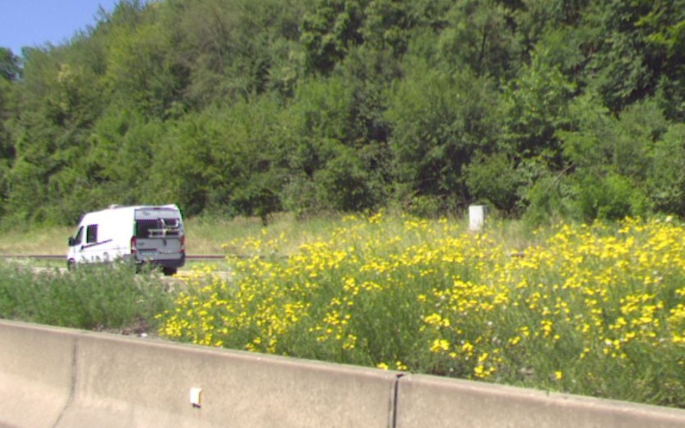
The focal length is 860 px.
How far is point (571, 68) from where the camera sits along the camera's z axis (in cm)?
4302

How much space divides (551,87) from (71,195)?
47742mm

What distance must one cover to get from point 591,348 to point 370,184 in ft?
141

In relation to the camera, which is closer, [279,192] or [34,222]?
[279,192]

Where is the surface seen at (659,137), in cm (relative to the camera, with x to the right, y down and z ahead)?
(1392, -328, 3650)

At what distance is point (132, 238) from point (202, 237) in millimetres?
2578

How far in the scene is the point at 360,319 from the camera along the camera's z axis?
4.88 m

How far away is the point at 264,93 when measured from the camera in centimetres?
7258

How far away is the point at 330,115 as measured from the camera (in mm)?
49236

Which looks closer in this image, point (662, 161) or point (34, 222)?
point (662, 161)

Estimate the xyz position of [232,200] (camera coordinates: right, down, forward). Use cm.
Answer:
(-658, -79, 5366)

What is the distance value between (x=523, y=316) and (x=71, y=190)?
73424 millimetres

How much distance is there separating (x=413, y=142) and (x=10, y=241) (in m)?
46.3

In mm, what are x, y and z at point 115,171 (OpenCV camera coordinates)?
(-16215, -2966, 65156)

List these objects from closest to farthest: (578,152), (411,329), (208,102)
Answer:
(411,329) → (578,152) → (208,102)

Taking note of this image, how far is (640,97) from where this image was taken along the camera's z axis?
39555 millimetres

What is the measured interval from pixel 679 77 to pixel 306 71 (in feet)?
80.0

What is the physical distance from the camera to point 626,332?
12.2 feet

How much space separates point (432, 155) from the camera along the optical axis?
39.4 metres

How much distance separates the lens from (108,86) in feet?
264

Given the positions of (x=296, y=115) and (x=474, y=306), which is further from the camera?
(x=296, y=115)

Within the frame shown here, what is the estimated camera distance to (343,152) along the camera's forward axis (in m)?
45.2

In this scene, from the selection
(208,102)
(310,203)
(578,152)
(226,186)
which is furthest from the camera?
(208,102)
